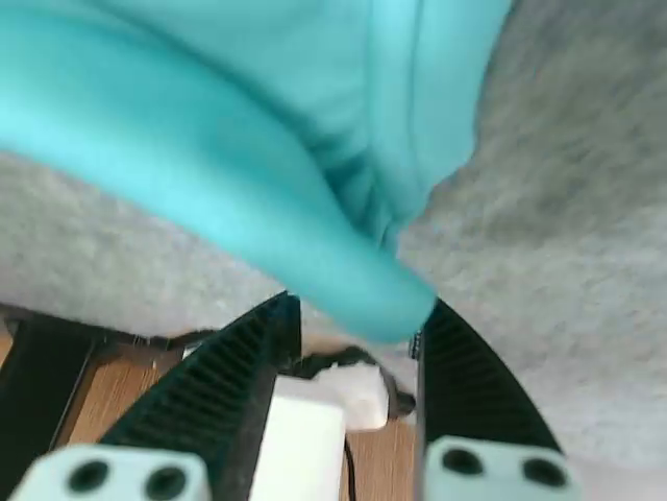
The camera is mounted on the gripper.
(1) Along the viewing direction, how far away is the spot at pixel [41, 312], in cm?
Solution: 22.4 centimeters
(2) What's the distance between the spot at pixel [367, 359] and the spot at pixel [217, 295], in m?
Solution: 0.077 meters
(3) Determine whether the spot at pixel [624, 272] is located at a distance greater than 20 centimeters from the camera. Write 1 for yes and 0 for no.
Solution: 0
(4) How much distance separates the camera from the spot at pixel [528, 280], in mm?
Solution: 142 millimeters
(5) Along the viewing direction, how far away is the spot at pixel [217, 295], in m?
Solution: 0.180 meters
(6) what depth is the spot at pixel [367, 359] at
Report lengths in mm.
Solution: 215 millimeters
